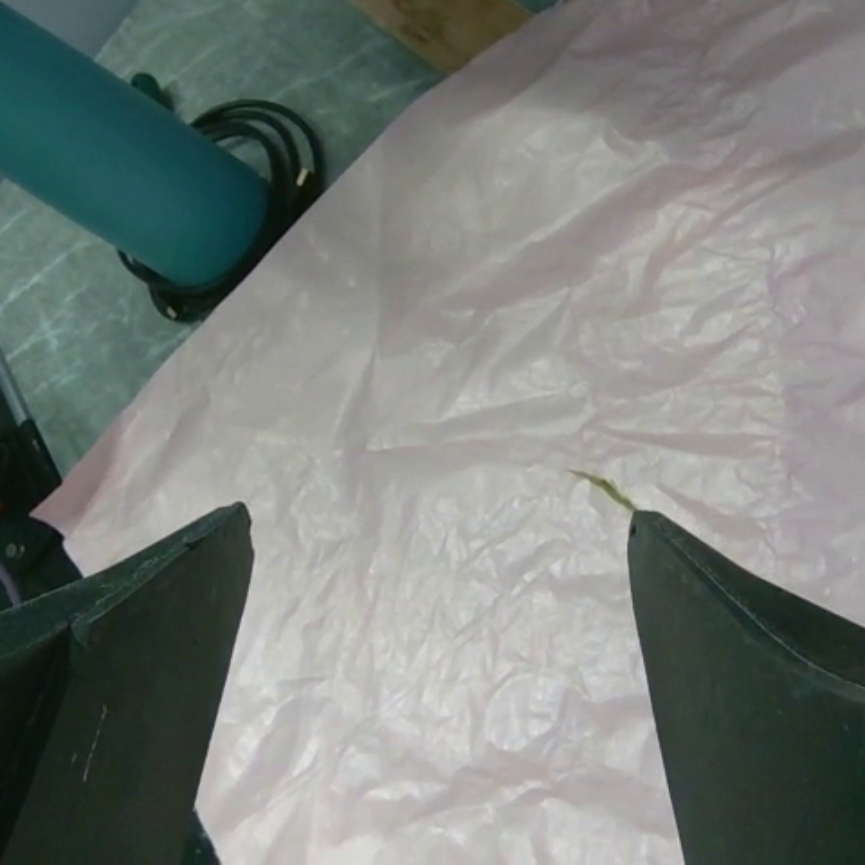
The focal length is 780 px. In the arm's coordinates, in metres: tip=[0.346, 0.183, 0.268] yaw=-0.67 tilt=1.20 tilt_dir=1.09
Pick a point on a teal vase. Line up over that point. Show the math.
Teal vase: pixel (13, 94)
Spot straight below the gripper: (697, 606)
Gap right in the image ≈ -0.285 m
Gap up in the image ≈ 0.252 m
Image right, in the arm's axes = (cos(yaw), sin(yaw)) = (cos(-0.67), sin(-0.67)) = (0.784, -0.621)
Image up, in the arm's axes = (-sin(yaw), cos(yaw)) = (0.621, 0.784)
Move = gap right × image right + gap up × image up = -0.285 × (0.784, -0.621) + 0.252 × (0.621, 0.784) = (-0.067, 0.375) m
Goal = tip + move = (0.346, 0.183) + (-0.067, 0.375) = (0.279, 0.558) m
Length of the move = √((-0.067)² + 0.375²) = 0.381 m
Lined up already (within 0.02 m)? 0.381 ≥ 0.02, so no
